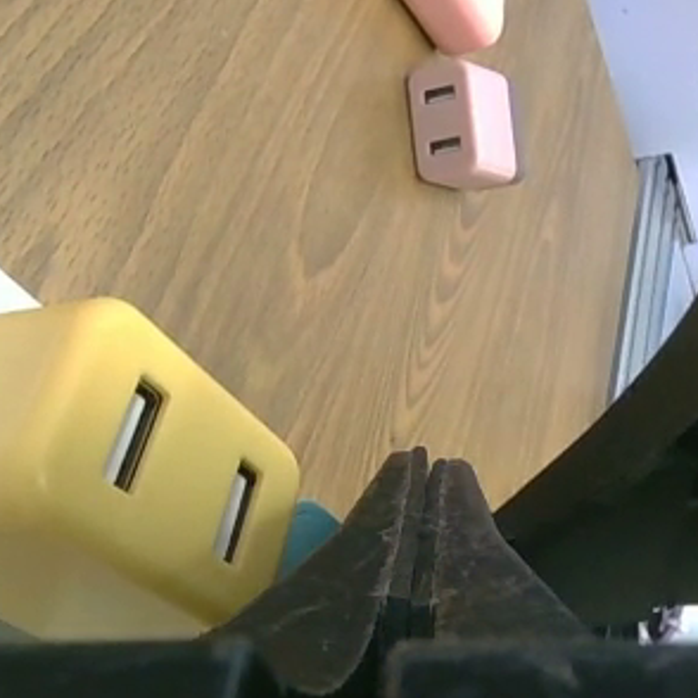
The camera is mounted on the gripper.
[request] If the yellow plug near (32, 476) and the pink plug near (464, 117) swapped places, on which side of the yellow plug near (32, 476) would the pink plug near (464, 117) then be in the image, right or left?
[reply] left
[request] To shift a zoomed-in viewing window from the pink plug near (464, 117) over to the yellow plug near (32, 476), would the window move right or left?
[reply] left
